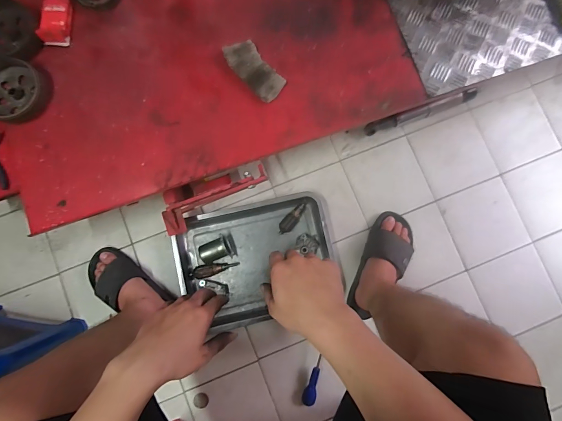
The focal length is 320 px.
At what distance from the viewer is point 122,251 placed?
0.86 meters

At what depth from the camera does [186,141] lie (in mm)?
707

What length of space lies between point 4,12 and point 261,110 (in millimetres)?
605

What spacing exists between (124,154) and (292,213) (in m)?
0.42

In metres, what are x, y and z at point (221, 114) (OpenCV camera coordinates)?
(-0.132, -0.213, 0.720)

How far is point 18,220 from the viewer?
33.53 inches

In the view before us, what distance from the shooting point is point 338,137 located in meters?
0.90

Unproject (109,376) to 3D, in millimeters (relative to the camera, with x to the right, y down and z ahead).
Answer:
(-176, 170, 333)

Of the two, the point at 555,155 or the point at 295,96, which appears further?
the point at 555,155

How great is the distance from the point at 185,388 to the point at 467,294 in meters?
0.79

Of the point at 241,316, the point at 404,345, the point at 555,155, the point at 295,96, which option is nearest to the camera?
the point at 404,345

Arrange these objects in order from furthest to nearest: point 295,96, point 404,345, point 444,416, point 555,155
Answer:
point 555,155
point 295,96
point 404,345
point 444,416

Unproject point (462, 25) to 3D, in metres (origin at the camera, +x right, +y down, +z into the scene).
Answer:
(0.425, -0.434, 0.763)

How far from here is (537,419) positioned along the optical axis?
336mm

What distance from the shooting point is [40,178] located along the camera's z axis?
2.362 feet

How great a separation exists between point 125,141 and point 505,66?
884 mm

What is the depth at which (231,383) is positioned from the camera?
2.748 feet

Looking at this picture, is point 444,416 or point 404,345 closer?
point 444,416

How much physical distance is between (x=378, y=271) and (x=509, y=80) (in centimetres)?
67.9

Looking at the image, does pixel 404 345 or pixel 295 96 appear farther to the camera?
pixel 295 96

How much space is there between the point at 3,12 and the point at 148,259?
64.3 cm

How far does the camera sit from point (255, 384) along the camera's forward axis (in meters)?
0.84

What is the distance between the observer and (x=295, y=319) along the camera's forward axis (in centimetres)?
36.2
